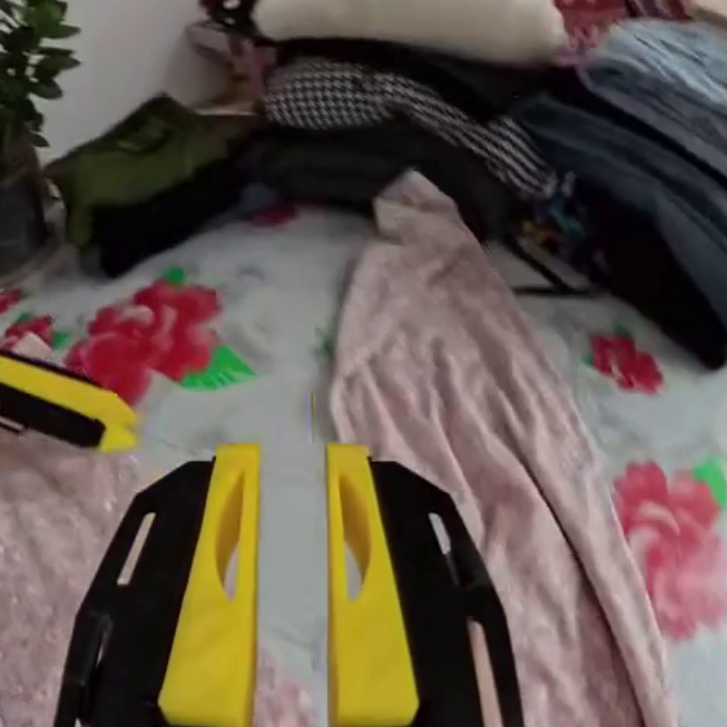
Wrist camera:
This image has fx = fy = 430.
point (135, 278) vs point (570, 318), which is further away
point (135, 278)
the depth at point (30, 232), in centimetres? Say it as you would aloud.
sixty-four centimetres
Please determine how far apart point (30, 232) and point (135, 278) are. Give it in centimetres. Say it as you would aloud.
thirty centimetres
